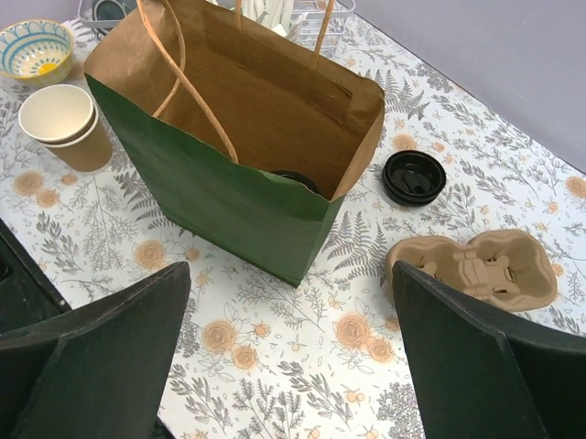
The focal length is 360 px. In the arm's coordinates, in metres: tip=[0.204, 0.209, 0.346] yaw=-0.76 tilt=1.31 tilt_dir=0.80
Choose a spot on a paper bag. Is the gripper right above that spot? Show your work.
Paper bag: pixel (259, 105)
Where the gripper would land: (276, 351)
Offset right in the image ~ -0.027 m
Offset up in the image ~ 0.219 m
Image right, in the arm's axes = (cos(yaw), sin(yaw)) = (cos(-0.76), sin(-0.76)) = (0.725, -0.689)
Image up, in the arm's axes = (-sin(yaw), cos(yaw)) = (0.689, 0.725)
Move = offset right * image right + offset up * image up = -0.027 * (0.725, -0.689) + 0.219 * (0.689, 0.725) = (0.131, 0.177) m
Goal = tip + move = (0.204, 0.209) + (0.131, 0.177) = (0.335, 0.386) m
Distance to move = sqrt(0.131**2 + 0.177**2) = 0.220 m
Lined up (within 0.02 m)? 0.220 >= 0.02, so no
